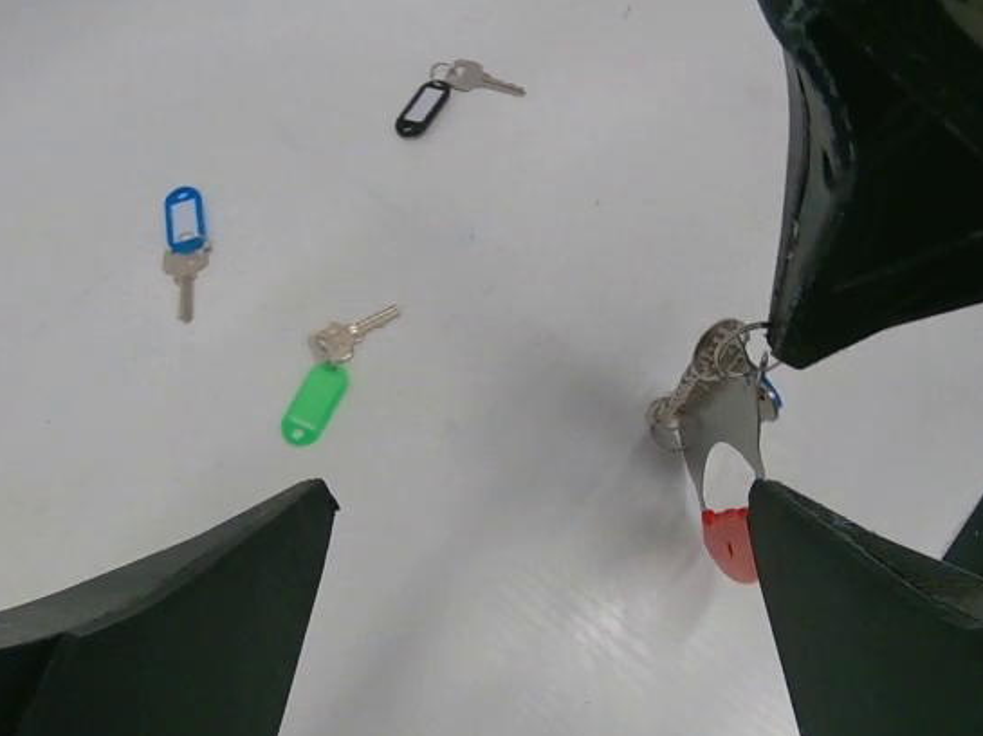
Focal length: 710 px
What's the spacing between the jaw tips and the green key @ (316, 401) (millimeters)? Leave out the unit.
252

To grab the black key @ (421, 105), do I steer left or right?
left

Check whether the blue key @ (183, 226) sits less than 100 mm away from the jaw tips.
no

